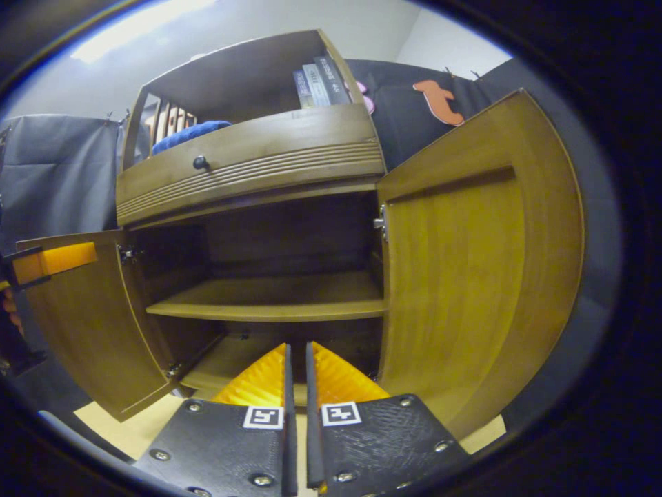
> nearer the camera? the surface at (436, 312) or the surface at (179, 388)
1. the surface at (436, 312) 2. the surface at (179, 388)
1.
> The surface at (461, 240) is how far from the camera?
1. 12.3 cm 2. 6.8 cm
1.
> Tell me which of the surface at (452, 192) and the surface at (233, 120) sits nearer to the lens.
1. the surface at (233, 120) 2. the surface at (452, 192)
2.
